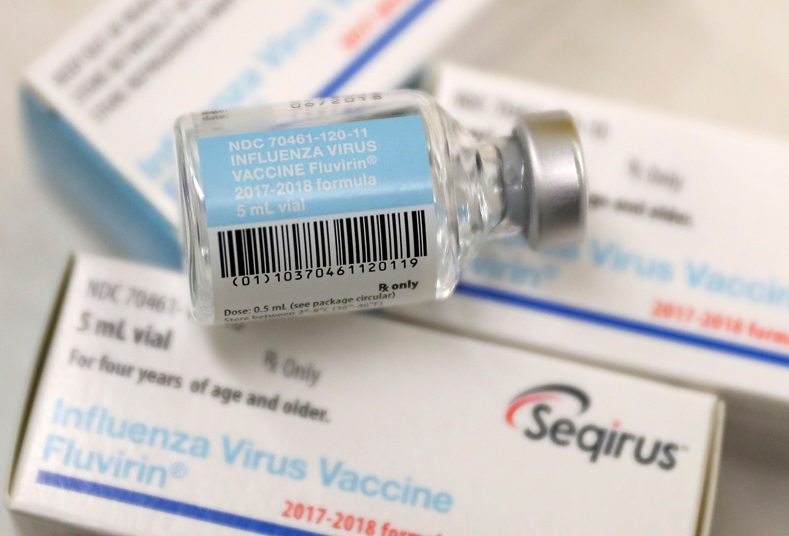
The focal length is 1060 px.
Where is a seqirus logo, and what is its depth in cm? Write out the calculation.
Position in the image: (580, 433)
Endpoints: (512, 401), (676, 463)
Span in pixels = sqrt((676 - 512)^2 + (463 - 401)^2) = 175 px
True span ≈ 1.9 cm
Depth = focal length * true span / span in pixels = 1060 * 1.9 / 175 = 11.5 cm
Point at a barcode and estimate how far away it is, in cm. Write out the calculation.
Position in the image: (323, 243)
Endpoints: (220, 254), (425, 232)
Span in pixels = sqrt((425 - 220)^2 + (254 - 232)^2) = 206 px
True span ≈ 2.0 cm
Depth = focal length * true span / span in pixels = 1060 * 2.0 / 206 = 10.3 cm
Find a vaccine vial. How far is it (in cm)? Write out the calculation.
Position in the image: (361, 200)
Endpoints: (185, 222), (585, 178)
Span in pixels = sqrt((585 - 185)^2 + (222 - 178)^2) = 402 px
True span ≈ 4.0 cm
Depth = focal length * true span / span in pixels = 1060 * 4.0 / 402 = 10.5 cm
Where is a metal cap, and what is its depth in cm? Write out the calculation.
Position in the image: (546, 180)
Endpoints: (540, 112), (552, 246)
Span in pixels = sqrt((552 - 540)^2 + (246 - 112)^2) = 135 px
True span ≈ 1.4 cm
Depth = focal length * true span / span in pixels = 1060 * 1.4 / 135 = 11.0 cm
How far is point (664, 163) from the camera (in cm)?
12.2
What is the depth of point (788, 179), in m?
0.121
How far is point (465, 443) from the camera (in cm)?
11.3
